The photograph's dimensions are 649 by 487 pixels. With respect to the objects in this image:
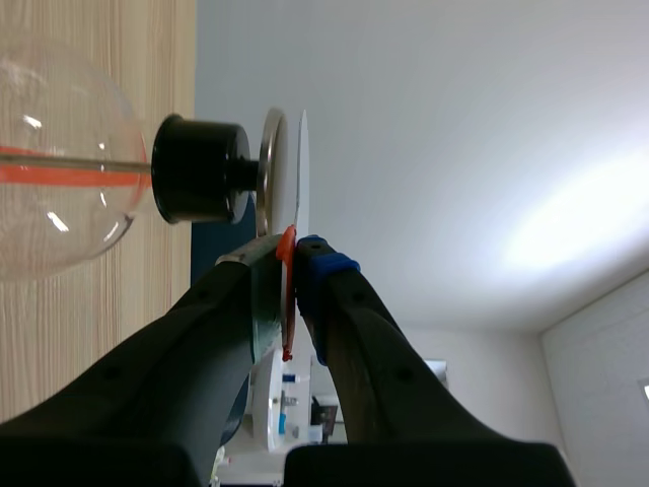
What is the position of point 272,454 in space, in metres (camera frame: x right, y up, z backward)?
(-0.330, -1.201, -2.221)

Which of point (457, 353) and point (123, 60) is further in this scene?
point (457, 353)

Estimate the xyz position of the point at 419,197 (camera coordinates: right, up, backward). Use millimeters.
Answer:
(348, 172, -1563)

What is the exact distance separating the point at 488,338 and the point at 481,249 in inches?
45.73

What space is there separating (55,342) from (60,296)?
1.17 inches

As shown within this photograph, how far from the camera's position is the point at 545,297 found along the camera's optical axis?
231.3cm

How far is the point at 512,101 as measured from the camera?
1.171 meters

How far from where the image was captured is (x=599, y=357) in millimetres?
2243

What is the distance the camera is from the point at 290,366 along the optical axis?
102.77 inches

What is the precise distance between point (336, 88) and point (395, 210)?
0.641 m

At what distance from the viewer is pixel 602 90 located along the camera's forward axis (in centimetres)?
113.0

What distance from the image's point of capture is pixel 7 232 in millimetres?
212

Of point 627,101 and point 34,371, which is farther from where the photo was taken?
point 627,101

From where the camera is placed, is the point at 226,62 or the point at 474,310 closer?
the point at 226,62

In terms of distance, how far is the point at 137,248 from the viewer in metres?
0.368

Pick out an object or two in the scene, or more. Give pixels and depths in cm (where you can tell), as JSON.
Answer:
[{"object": "flat metal cap", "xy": [270, 167]}, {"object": "black stopper", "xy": [198, 169], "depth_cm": 12.8}]

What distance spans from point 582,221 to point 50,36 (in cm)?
189.2

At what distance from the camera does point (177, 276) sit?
19.04 inches
